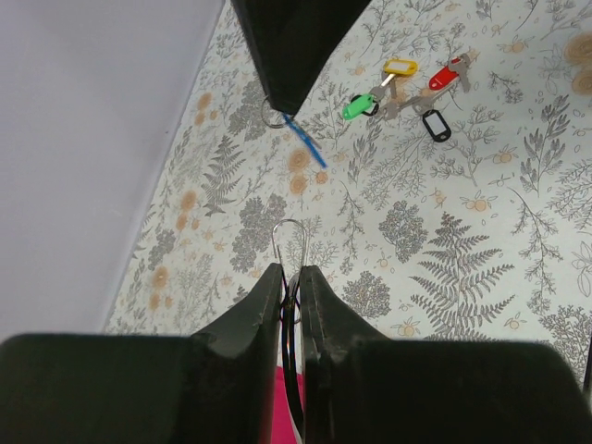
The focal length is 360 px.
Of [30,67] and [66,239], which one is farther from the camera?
[66,239]

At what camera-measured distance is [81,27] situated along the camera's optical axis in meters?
0.61

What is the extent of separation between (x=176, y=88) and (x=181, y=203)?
0.920 ft

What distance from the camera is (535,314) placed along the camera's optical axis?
330 millimetres

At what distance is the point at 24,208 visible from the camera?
578mm

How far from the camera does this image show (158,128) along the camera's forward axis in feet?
2.46

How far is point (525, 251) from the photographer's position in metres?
0.35

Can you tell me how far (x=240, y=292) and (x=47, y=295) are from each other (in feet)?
1.22

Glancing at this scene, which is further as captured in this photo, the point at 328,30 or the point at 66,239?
the point at 66,239

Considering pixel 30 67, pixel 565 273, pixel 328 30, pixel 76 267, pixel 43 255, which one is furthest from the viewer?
pixel 76 267

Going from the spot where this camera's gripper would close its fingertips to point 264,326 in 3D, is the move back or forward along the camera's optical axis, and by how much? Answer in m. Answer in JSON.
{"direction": "back", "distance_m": 0.066}

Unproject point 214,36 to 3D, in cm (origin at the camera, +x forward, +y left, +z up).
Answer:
(77.4, 18.3, 41.3)

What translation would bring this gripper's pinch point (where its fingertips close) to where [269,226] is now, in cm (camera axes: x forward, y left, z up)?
(38.4, 3.9, 2.0)

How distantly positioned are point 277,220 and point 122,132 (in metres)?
0.39

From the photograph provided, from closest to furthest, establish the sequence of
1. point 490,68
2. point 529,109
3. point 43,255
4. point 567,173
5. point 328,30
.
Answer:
1. point 328,30
2. point 567,173
3. point 529,109
4. point 490,68
5. point 43,255

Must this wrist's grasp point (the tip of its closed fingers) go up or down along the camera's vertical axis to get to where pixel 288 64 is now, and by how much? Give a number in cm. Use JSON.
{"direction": "up", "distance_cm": 8.2}

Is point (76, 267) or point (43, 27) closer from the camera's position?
point (43, 27)

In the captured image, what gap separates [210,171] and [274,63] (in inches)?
20.92

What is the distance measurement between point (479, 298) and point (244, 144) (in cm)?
43.1

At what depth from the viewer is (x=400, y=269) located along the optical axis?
411 mm

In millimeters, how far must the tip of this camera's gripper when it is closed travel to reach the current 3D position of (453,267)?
287

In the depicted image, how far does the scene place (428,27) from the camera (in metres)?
0.48

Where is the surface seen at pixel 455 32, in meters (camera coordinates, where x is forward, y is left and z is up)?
(0.459, -0.203, 0.251)

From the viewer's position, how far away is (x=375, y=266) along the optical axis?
0.43 metres

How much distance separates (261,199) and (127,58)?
40.3 centimetres

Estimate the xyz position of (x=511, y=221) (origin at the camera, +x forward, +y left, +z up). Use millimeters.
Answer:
(363, -216, 6)

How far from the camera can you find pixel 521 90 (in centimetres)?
39.4
